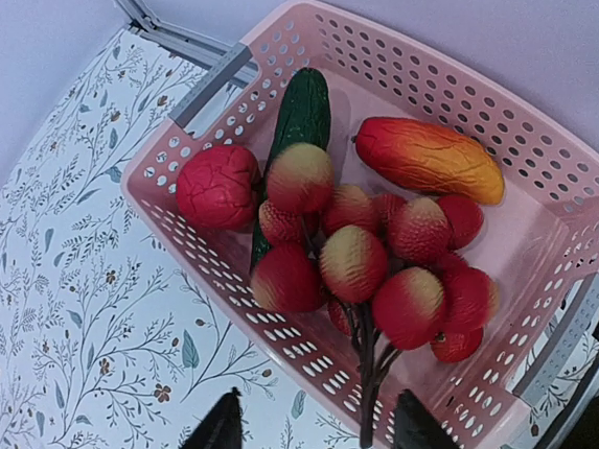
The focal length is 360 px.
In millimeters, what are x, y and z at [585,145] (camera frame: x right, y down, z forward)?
(170, -47, 160)

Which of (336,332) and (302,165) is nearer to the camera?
(302,165)

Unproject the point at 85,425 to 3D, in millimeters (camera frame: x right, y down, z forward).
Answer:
(-225, 208, 284)

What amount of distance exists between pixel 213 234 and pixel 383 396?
0.590ft

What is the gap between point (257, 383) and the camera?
0.255m

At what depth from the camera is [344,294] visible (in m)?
0.182

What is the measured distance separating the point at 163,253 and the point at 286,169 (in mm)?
166

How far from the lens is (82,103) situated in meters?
0.423

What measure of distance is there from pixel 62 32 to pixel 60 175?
23.5 cm

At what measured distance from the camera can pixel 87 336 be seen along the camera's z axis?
310 mm

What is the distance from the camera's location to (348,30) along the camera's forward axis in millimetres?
242

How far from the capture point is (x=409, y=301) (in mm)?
165

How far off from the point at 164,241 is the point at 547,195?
0.269 m

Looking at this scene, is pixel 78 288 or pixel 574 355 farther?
pixel 78 288

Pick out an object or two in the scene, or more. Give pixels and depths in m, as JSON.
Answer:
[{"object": "pink basket", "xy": [444, 75], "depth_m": 0.210}, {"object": "orange mango", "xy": [431, 160], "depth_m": 0.224}, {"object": "dark green cucumber", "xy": [302, 113], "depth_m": 0.253}]

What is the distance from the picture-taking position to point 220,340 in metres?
0.273

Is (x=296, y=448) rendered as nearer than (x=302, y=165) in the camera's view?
No

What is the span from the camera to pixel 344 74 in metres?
0.303
